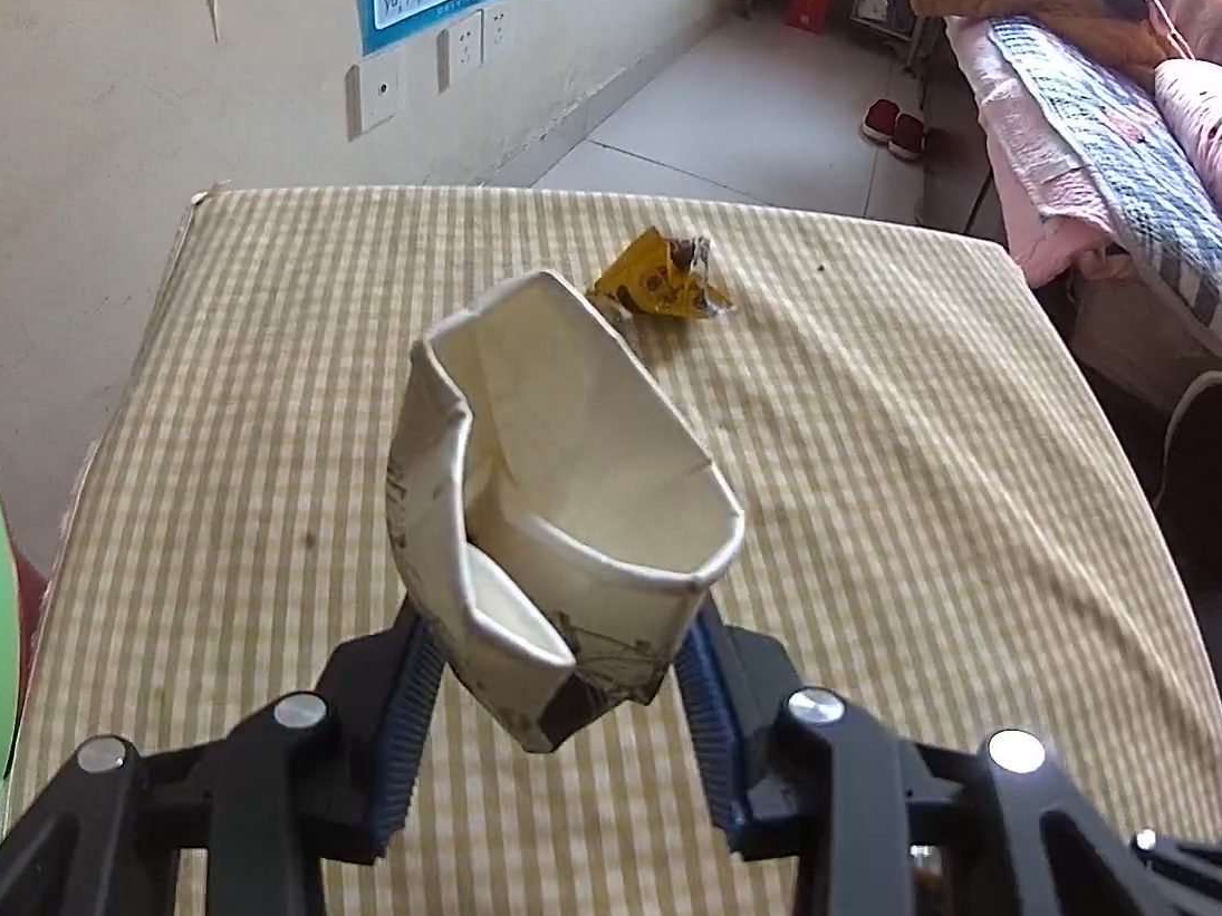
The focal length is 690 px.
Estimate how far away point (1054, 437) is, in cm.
30.9
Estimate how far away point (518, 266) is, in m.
0.354
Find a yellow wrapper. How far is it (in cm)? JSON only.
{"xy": [662, 272], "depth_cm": 31.3}
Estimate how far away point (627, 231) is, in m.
0.382
